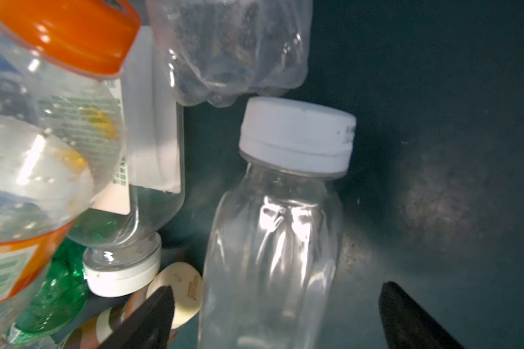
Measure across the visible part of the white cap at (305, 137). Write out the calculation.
Actual size: about 3.7 cm
Opposite edges: (242, 125), (352, 146)
Size in pixels = sqrt((352 - 242)^2 + (146 - 125)^2) = 112 px
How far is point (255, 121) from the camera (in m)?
0.073
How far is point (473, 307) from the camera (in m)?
0.113
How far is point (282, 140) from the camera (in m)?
0.071
